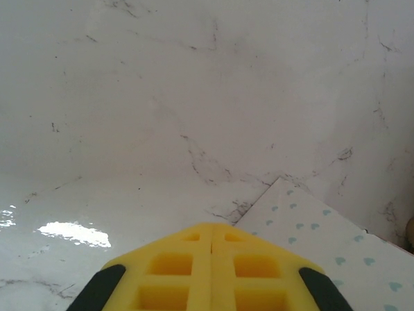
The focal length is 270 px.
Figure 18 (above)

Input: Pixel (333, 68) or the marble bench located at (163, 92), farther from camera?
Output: pixel (333, 68)
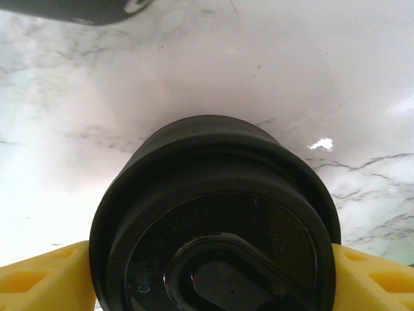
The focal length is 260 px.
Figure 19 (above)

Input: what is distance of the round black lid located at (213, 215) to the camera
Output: approximately 0.075 metres
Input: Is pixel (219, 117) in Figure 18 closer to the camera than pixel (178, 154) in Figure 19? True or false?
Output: false
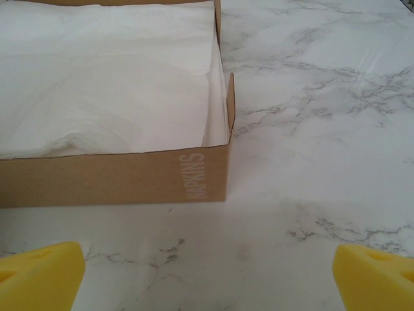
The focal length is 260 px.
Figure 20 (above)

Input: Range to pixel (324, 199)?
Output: approximately 0.164 metres
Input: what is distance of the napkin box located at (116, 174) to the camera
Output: approximately 0.135 metres
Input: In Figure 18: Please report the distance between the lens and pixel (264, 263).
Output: approximately 0.070 metres
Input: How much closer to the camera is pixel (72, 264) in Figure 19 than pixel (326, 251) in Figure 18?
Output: 0.034 metres
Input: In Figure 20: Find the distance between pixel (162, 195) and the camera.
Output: approximately 0.155 metres
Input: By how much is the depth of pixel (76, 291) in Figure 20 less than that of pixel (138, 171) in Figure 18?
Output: 0.026 metres
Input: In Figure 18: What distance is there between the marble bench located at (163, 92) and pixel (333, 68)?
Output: approximately 0.101 metres
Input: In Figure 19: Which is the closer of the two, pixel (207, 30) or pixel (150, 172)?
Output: pixel (150, 172)
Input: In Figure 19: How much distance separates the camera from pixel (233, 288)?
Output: approximately 0.079 metres
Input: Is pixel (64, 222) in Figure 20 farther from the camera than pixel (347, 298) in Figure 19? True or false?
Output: true
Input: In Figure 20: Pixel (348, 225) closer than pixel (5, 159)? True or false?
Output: false
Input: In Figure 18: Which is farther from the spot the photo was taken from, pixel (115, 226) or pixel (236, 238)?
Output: pixel (115, 226)
